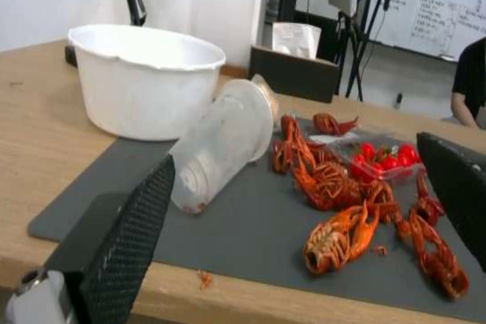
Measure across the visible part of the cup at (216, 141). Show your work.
True size ≈ 7.5 cm
Edges: (194, 122), (245, 165)
Apparent size = √((245 − 194)² + (165 − 122)²) = 67 px
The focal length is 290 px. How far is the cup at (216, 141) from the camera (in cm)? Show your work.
Depth = focal length × true size / apparent size = 290 × 7.5 / 67 = 32.5 cm
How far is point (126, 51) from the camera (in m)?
0.514
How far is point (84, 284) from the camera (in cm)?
6.6
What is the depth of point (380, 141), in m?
0.568
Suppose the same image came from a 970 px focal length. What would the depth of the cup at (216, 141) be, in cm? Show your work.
Depth = focal length × true size / apparent size = 970 × 7.5 / 67 = 108.6 cm
